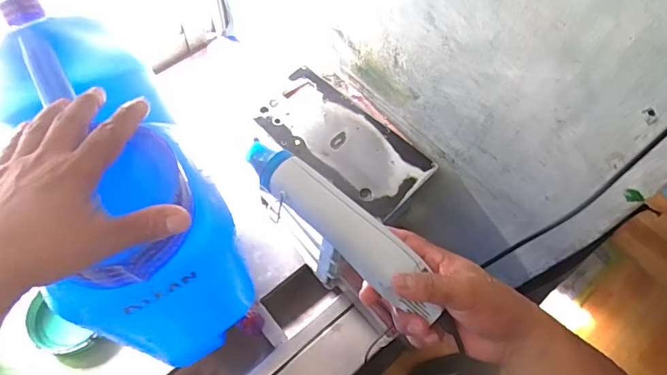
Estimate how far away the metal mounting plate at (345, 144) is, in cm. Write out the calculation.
Edges: (272, 96), (409, 198)
Real size ≈ 22.1 cm
Apparent size = √((409 − 272)² + (198 − 96)²) = 171 px
Focal length ≈ 460 px
Distance from the camera = focal length × real size ÷ apparent size = 460 × 22.1 ÷ 171 = 59.5 cm
